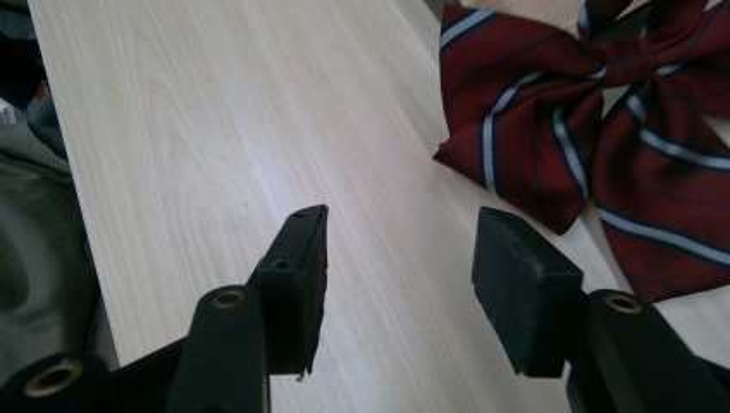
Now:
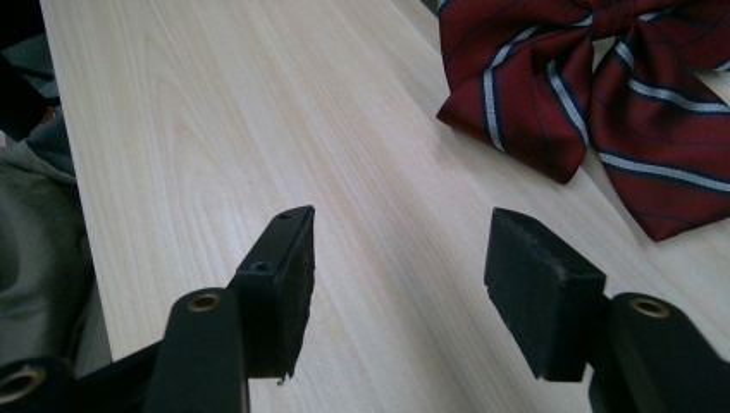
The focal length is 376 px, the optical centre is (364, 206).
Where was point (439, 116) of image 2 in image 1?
[436, 158]
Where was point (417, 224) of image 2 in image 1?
[407, 263]
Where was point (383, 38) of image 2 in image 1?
[384, 50]
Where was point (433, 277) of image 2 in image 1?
[419, 319]
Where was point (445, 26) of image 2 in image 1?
[446, 68]
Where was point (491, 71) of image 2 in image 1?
[492, 117]
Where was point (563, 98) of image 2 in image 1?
[566, 148]
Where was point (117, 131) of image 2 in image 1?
[112, 138]
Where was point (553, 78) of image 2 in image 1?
[558, 126]
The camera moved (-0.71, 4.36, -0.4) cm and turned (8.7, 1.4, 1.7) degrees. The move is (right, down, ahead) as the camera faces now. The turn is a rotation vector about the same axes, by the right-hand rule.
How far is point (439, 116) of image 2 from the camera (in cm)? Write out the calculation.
Same point in image 1: (436, 158)
Lens distortion: small
Corrected for the turn = (436, 158) rotated by (-8.7, -1.4, -1.7) degrees = (425, 213)
Parallax in y = 213 − 116 = 97 px
Pixels from centre = 213 − 206 = 7 px
Depth = (focal length × move down − pixels from centre × move ahead) / parallax = (376 × 4.36 − 7 × (-0.4)) / 97 = (1639.36 − (-2.8)) / 97 = 1642.16 / 97 = 16.9 cm
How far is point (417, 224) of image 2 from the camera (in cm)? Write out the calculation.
Same point in image 1: (407, 263)
Lens distortion: small
Corrected for the turn = (407, 263) rotated by (-8.7, -1.4, -1.7) degrees = (402, 322)
Parallax in y = 322 − 224 = 98 px
Pixels from centre = 322 − 206 = 116 px
Depth = (focal length × move down − pixels from centre × move ahead) / parallax = (376 × 4.36 − 116 × (-0.4)) / 98 = (1639.36 − (-46.4)) / 98 = 1685.76 / 98 = 17.2 cm
